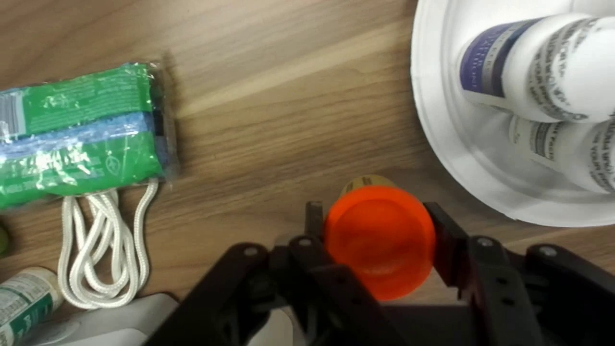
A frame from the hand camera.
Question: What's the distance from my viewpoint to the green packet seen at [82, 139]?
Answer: I'd estimate 208 millimeters.

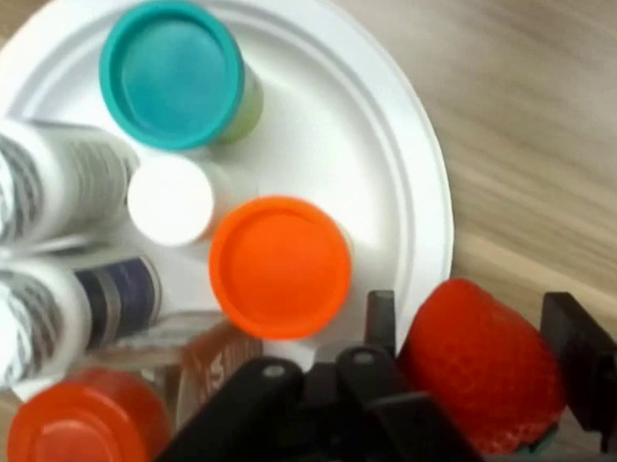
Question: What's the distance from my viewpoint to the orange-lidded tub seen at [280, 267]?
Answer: I'd estimate 209 millimeters.

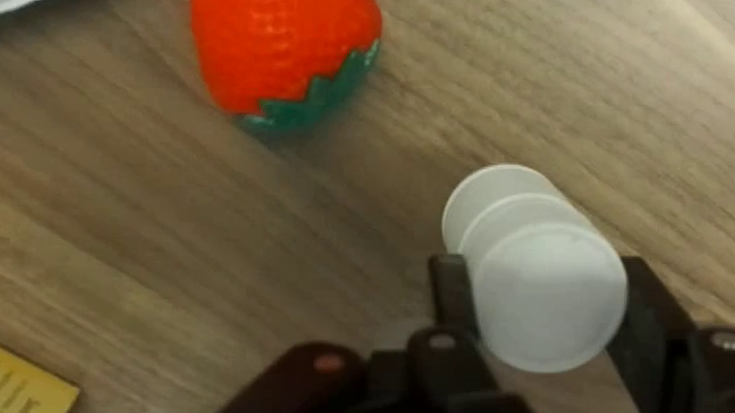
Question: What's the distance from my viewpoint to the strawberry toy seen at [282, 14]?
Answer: I'd estimate 169 millimeters.

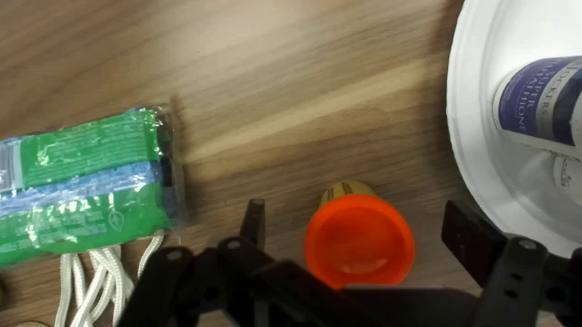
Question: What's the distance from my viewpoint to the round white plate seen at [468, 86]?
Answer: I'd estimate 164 millimeters.

